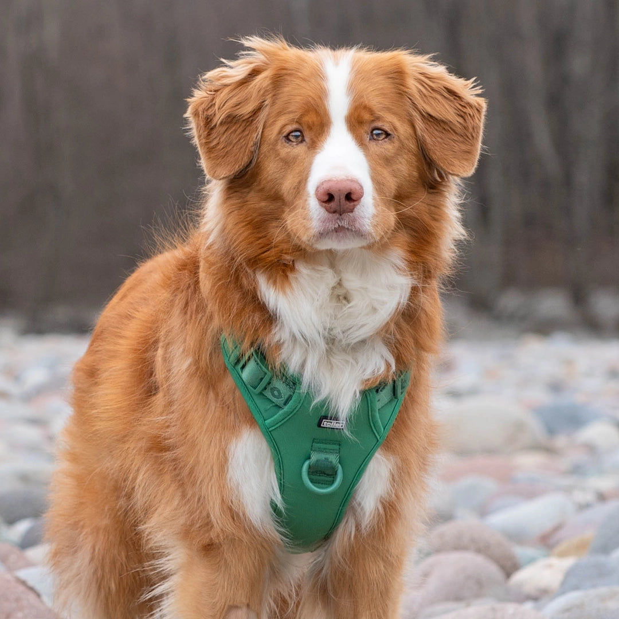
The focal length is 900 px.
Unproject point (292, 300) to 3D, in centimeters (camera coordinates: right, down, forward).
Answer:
(-6, -3, 310)

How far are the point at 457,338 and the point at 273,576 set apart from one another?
12.4m

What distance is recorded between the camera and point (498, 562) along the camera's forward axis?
15.6 feet

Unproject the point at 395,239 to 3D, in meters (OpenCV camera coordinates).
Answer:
(0.31, -0.25, 3.21)

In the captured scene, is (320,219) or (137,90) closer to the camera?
(320,219)

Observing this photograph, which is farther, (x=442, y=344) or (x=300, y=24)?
(x=300, y=24)

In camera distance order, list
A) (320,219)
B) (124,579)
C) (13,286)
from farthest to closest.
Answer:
(13,286)
(124,579)
(320,219)

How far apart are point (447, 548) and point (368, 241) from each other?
2.36 metres

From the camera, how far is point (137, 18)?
1664 cm

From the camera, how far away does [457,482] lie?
6.44 metres

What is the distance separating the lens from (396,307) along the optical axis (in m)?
3.21

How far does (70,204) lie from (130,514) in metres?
13.6

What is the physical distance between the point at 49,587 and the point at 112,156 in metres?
13.4

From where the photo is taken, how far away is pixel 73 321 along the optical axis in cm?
1616

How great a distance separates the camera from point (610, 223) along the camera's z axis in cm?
1614

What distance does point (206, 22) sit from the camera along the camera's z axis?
16.7 m

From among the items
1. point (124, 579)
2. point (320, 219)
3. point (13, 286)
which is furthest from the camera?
point (13, 286)

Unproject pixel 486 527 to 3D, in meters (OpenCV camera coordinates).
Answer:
(0.97, 1.19, 4.92)

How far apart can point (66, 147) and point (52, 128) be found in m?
0.42

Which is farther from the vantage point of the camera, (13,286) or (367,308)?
(13,286)

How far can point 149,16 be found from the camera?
16703 millimetres

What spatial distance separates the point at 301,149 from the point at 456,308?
13385mm

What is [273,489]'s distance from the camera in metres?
3.03
